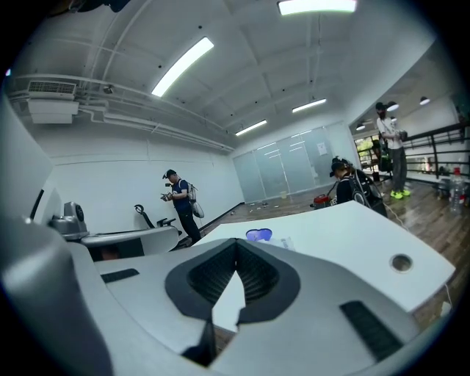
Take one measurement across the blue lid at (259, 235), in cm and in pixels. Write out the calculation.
True size ≈ 10.0 cm
Edge pixels: (246, 235), (271, 235)
Apparent size = 271 − 246 = 25 px
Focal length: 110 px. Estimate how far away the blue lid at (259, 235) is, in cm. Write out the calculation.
Distance = focal length × true size / apparent size = 110 × 10.0 / 25 = 44.0 cm
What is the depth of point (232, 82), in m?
2.35
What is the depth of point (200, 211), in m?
2.25
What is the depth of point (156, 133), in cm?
240.2
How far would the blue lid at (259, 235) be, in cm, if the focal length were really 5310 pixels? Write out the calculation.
Distance = focal length × true size / apparent size = 5310 × 10.0 / 25 = 2124.0 cm
